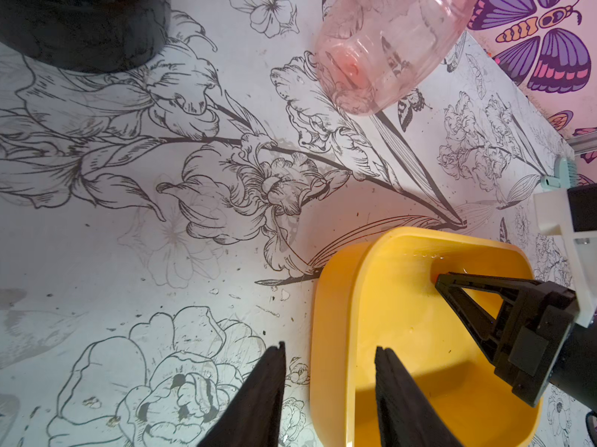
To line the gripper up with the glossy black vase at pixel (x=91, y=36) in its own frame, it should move 0.112 m to the left and 0.107 m up.
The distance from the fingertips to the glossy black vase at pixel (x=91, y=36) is 0.174 m.
